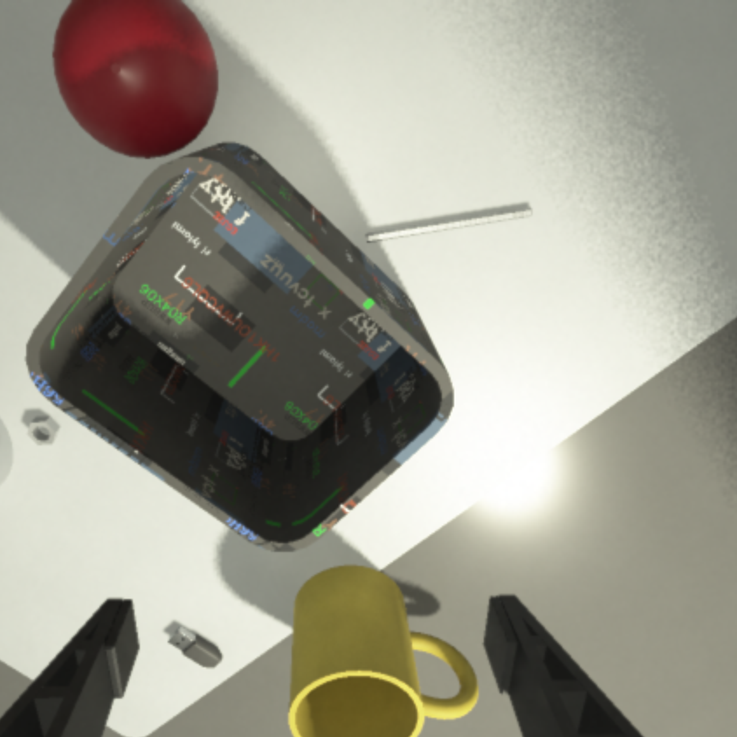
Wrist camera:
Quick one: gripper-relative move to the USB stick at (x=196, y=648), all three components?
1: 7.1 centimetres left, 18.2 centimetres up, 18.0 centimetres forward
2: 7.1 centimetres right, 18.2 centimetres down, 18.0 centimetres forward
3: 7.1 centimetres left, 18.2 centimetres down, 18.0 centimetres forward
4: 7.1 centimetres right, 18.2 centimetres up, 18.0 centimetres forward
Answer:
3
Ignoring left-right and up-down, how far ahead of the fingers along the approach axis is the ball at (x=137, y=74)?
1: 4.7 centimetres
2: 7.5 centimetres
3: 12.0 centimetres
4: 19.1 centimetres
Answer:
3
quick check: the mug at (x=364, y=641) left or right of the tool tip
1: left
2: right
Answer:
2
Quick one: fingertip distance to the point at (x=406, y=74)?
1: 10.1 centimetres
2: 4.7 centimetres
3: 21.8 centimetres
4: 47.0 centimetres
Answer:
3
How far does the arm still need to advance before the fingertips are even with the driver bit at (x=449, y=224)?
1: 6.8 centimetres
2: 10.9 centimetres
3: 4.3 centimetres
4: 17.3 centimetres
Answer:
4
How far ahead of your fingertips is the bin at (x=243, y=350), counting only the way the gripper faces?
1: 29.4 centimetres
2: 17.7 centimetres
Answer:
2
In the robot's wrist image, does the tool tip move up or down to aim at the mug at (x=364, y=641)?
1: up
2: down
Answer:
2
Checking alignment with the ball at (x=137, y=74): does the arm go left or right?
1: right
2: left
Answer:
2
